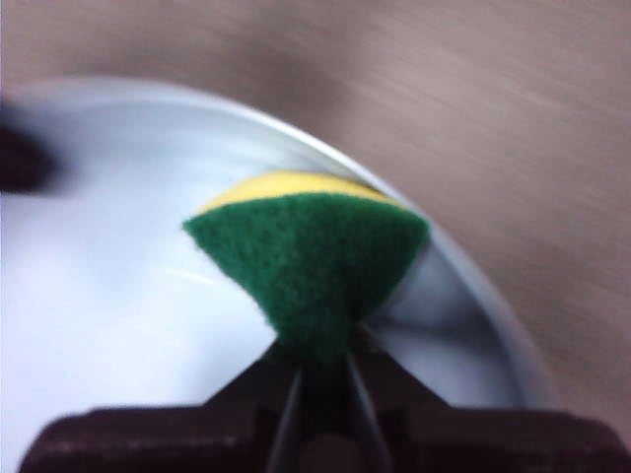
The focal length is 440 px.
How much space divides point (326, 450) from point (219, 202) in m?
0.090

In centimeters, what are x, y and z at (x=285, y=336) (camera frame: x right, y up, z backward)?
(-0.9, -2.3, -10.2)

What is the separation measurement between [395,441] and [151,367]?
17.3 cm

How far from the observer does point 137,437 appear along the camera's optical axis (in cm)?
5.4

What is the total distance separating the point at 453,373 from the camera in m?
0.189

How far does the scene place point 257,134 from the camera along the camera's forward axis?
187mm

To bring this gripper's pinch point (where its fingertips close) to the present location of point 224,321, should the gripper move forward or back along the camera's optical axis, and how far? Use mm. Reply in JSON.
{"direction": "forward", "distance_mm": 78}

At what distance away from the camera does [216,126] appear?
0.621 feet

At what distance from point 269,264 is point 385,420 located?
0.148 feet

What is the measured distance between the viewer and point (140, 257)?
0.215 m

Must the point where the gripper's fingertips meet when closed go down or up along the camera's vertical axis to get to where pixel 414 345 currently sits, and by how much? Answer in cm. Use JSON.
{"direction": "down", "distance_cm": 2.2}

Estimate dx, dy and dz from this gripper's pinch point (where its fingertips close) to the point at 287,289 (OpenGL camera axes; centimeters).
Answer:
(-0.8, 1.4, 3.3)

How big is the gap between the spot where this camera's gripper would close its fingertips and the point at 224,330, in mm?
92

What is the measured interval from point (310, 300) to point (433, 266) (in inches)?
4.19

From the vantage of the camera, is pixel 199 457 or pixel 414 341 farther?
pixel 414 341

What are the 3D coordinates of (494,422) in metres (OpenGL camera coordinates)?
(0.022, -0.024, -0.057)

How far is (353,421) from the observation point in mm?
93

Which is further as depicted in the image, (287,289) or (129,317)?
(129,317)

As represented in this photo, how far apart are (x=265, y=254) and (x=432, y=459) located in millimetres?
59

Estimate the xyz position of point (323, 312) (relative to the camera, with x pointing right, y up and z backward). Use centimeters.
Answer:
(0.0, -1.8, -10.1)

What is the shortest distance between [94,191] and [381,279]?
162 millimetres

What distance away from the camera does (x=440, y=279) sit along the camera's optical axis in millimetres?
194

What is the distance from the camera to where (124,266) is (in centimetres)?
21.5

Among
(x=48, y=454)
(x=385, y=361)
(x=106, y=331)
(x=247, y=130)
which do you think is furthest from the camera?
(x=106, y=331)

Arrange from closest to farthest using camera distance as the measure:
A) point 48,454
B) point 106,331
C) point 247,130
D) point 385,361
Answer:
1. point 48,454
2. point 385,361
3. point 247,130
4. point 106,331

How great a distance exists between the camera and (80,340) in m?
0.207
